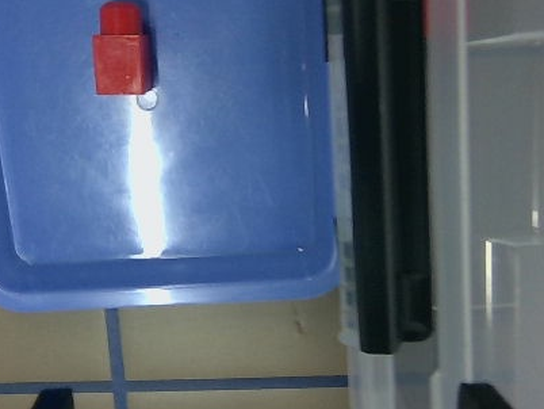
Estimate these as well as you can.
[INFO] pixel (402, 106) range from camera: 9.9 inches.
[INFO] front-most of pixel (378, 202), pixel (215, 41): Pixel (378, 202).
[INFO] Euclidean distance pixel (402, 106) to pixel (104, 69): 8.1 inches.
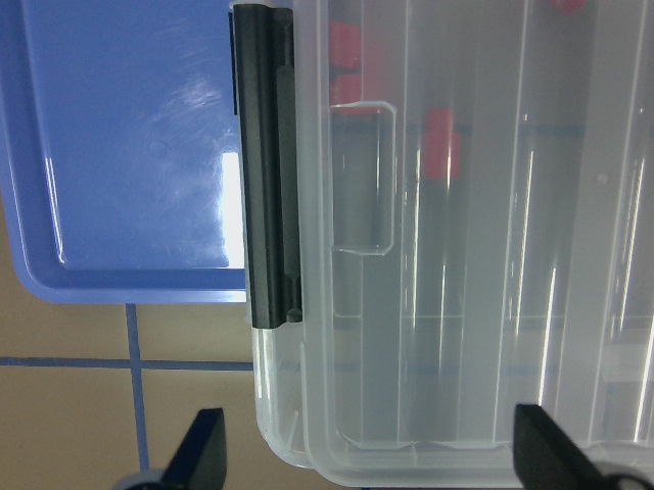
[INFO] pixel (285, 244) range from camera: 10.7 inches.
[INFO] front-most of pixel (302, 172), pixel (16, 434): Pixel (302, 172).
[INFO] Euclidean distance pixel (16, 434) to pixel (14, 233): 9.3 inches.
